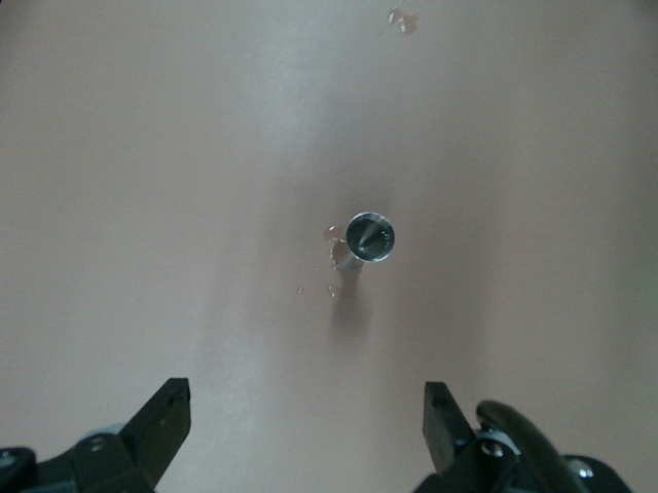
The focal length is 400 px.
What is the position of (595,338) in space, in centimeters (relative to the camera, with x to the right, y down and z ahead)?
(34.7, 11.5, 52.1)

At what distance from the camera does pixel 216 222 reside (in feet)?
1.560

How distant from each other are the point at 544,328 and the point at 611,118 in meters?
0.324

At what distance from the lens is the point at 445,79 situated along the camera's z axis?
545mm

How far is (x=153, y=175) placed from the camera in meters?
0.473

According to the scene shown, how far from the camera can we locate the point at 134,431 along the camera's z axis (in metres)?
0.116

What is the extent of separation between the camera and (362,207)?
50.3cm

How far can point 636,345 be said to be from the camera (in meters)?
0.527

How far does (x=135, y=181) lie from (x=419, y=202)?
35.0 cm

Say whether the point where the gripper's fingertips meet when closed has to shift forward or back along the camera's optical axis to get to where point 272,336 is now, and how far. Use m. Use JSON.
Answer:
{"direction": "forward", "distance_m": 0.302}

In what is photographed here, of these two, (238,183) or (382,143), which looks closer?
(238,183)

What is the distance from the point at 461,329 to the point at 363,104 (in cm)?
31.6

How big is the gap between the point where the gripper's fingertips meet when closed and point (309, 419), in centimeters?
32.4

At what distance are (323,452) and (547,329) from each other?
0.323 meters

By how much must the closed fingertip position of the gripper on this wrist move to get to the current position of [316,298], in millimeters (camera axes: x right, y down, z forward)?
(-9, -5, 315)

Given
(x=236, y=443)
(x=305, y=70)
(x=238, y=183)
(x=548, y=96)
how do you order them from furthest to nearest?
1. (x=548, y=96)
2. (x=305, y=70)
3. (x=238, y=183)
4. (x=236, y=443)

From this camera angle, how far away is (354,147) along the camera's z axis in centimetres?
51.3

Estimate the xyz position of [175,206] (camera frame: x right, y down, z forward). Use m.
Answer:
(-0.186, -0.052, 0.471)

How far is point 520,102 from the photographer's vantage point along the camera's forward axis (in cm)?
55.5

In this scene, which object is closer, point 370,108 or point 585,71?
point 370,108

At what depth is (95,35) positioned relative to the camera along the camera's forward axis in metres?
0.487

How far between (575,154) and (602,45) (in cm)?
18.3

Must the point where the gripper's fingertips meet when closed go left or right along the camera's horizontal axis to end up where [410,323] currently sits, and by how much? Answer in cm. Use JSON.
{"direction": "right", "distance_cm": 10.7}

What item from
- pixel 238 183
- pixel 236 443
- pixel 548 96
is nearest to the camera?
pixel 236 443

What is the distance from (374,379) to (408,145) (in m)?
0.301

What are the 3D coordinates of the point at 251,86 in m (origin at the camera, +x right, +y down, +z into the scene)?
(-0.103, -0.209, 0.505)

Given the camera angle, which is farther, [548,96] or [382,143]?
[548,96]
